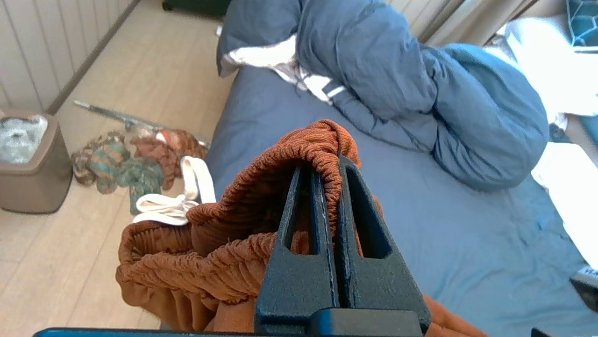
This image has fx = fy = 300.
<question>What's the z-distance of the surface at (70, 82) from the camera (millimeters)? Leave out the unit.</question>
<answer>1420</answer>
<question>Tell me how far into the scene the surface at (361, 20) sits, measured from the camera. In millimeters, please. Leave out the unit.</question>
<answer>970</answer>
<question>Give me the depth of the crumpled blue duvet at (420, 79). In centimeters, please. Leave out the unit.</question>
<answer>101</answer>
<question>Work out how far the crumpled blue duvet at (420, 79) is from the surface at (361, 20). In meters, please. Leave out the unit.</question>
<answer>0.28</answer>
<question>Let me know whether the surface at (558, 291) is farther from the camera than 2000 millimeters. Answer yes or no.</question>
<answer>no</answer>
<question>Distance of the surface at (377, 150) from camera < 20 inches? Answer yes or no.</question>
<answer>no</answer>
